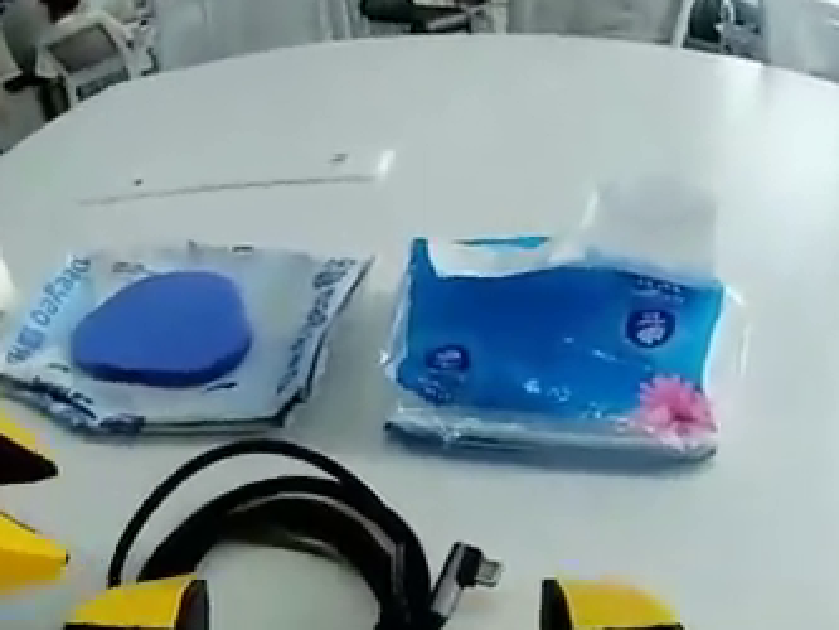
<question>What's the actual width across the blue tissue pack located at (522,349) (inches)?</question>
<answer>2.8</answer>
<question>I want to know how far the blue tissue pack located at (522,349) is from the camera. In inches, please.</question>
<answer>8.0</answer>
